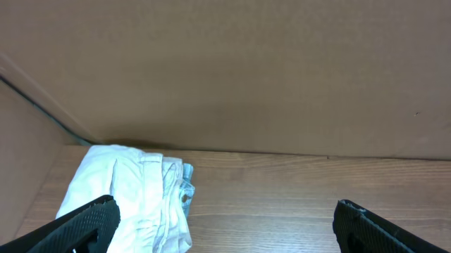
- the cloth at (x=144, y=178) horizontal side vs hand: left
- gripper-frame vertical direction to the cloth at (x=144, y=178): down
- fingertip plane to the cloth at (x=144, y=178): 31 cm
